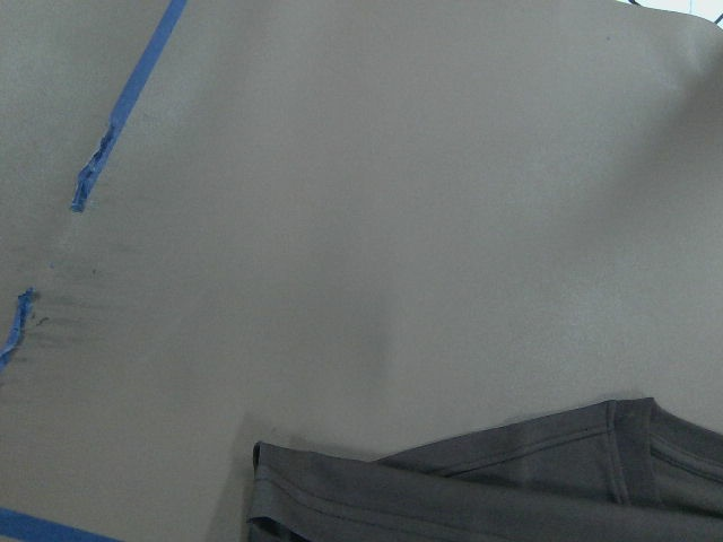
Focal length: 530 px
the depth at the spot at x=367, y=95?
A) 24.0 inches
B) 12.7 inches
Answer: B) 12.7 inches
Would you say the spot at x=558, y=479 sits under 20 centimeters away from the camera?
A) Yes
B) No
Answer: B) No
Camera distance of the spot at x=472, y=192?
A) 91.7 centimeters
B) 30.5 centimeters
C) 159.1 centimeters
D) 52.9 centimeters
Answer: B) 30.5 centimeters
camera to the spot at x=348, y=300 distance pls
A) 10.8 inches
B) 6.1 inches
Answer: A) 10.8 inches
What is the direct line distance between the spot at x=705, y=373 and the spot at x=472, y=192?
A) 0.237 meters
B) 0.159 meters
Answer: B) 0.159 meters
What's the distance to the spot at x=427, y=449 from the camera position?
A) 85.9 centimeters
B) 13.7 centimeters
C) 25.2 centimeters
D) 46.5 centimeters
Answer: C) 25.2 centimeters
